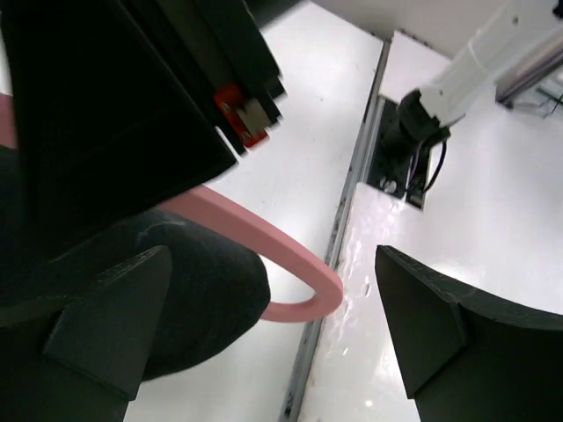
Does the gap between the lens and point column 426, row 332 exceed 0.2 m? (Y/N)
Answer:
N
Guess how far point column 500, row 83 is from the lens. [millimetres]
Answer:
783 mm
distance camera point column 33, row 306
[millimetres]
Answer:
85 mm
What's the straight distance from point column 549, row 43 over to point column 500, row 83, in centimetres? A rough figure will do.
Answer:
11 cm
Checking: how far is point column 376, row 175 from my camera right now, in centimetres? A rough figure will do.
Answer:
59 cm
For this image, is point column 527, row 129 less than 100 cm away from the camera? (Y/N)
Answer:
Y
